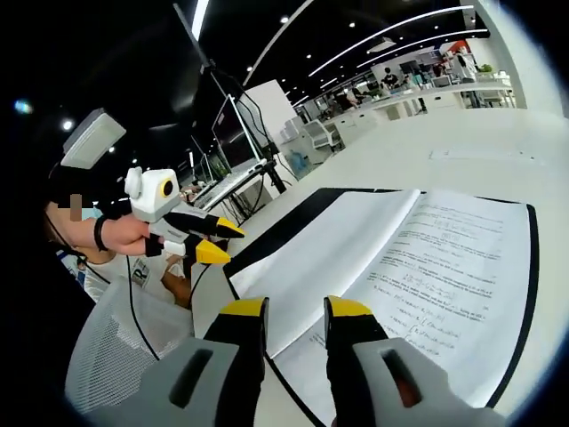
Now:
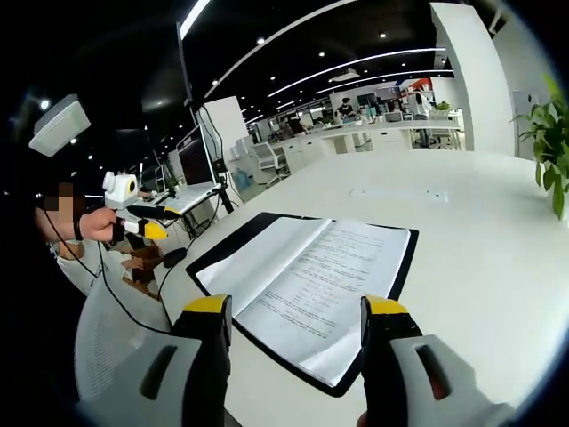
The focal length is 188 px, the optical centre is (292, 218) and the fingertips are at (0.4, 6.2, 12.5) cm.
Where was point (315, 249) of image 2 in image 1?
[408, 240]
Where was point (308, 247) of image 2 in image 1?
[396, 236]
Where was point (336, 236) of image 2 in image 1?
[436, 216]
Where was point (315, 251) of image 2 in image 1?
[409, 243]
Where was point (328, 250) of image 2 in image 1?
[430, 242]
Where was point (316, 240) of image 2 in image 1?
[405, 224]
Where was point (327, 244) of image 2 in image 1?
[426, 231]
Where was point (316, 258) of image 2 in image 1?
[411, 257]
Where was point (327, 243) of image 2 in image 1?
[425, 229]
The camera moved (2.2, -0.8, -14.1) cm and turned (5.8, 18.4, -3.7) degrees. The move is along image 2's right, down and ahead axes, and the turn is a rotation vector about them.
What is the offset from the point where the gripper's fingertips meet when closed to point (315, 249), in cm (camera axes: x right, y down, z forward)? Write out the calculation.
Match in image 1: (408, 240)
Lens distortion: too large to triangulate
Depth by eye ≈ 35.4 cm
Right of the camera ≈ 4.3 cm
Down from the camera ≈ 6.0 cm
Offset = (right, down, depth) - fingertips = (4.3, 6.0, 35.4) - (0.4, 6.2, 12.5) = (3.9, -0.2, 22.9) cm
Between the fingers? no
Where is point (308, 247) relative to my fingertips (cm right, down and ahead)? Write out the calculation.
Match in image 1: (396, 236)
Lens distortion: too large to triangulate
Depth by eye ≈ 36.6 cm
Right of the camera ≈ 3.2 cm
Down from the camera ≈ 5.8 cm
Offset = (right, down, depth) - fingertips = (3.2, 5.8, 36.6) - (0.4, 6.2, 12.5) = (2.8, -0.4, 24.1) cm
Between the fingers? no
